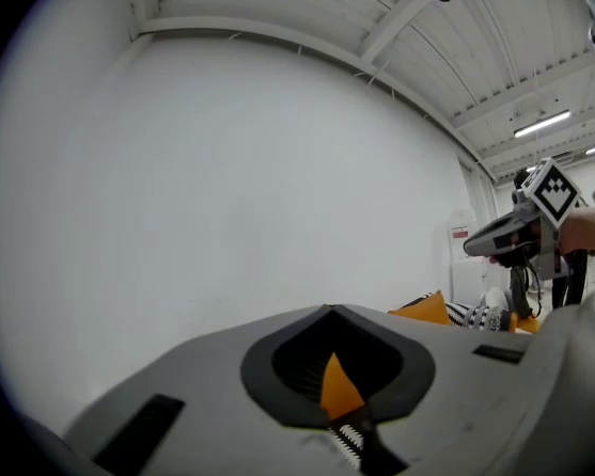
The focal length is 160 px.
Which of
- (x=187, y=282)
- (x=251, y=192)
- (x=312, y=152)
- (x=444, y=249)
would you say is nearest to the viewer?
(x=187, y=282)

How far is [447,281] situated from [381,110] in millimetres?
1770

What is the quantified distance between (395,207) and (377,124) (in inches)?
29.80

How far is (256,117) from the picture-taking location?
75.1 centimetres

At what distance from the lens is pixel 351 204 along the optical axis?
0.873 m

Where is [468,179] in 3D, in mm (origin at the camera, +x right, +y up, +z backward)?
(3445, 1153, -2048)

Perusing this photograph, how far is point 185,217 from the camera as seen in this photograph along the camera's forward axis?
614 millimetres

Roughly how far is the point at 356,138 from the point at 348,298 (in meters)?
1.050

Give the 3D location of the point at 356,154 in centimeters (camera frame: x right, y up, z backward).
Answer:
(38.0, 55.9, -93.2)

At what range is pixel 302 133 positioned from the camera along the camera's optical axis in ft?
2.709

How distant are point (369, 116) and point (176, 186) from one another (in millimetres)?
1423

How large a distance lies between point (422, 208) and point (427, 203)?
13.2cm

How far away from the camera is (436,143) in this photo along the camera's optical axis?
4.633 ft

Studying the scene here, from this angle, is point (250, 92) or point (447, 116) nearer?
point (250, 92)

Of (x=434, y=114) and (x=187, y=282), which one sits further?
(x=434, y=114)

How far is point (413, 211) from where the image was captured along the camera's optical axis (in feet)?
3.453

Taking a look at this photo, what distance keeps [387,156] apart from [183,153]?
1321mm

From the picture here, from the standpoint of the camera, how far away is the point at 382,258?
901 mm

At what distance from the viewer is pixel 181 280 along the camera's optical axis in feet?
1.924

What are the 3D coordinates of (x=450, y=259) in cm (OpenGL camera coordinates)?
(148.7, -24.9, -116.4)

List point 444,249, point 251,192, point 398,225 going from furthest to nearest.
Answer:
point 444,249
point 398,225
point 251,192

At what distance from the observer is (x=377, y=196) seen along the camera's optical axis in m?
0.943

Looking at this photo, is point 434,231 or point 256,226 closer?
point 256,226
